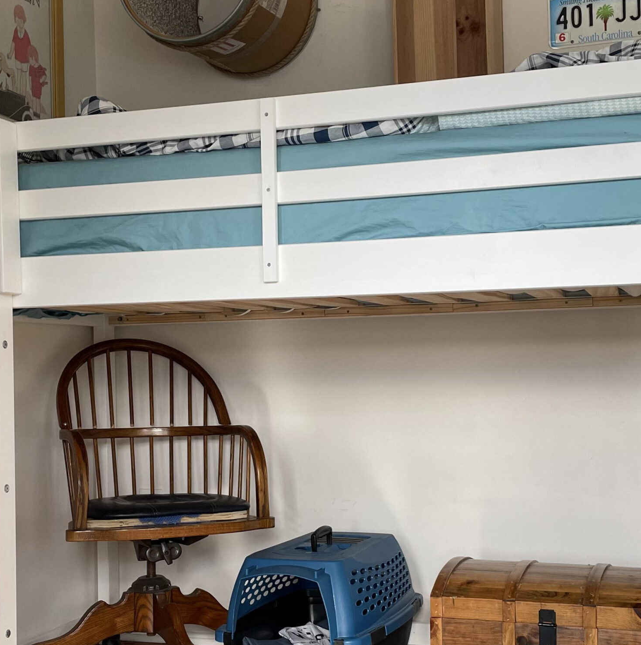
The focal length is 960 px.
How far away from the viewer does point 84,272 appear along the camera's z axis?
2046 millimetres

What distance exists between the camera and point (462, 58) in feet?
8.93

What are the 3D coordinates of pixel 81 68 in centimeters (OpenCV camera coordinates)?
(-74, -79, 308)

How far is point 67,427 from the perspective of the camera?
2652mm

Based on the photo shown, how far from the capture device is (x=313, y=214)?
6.17 feet

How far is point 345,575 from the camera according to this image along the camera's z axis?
2.24 metres

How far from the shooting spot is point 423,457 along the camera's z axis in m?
2.72

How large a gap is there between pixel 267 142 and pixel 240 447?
1.23 m

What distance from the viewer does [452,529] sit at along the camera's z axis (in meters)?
2.69

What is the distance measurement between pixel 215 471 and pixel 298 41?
51.5 inches

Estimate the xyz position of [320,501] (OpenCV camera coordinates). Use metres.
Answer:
(0.00, 0.53, 2.82)

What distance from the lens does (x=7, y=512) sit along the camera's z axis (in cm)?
203

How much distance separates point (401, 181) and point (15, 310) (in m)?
1.03

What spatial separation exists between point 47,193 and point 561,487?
1520 millimetres

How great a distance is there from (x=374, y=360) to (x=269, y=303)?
1.54ft

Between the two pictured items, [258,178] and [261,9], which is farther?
[261,9]

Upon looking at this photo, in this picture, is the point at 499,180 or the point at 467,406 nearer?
the point at 499,180

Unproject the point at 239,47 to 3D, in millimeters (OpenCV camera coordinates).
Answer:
(-223, -761, 2720)

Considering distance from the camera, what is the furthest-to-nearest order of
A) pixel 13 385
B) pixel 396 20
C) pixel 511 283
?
pixel 396 20
pixel 13 385
pixel 511 283

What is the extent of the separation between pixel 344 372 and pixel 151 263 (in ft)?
3.15

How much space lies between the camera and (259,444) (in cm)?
273

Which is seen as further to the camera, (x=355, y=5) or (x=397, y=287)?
(x=355, y=5)

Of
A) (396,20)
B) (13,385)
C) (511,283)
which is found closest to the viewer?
(511,283)
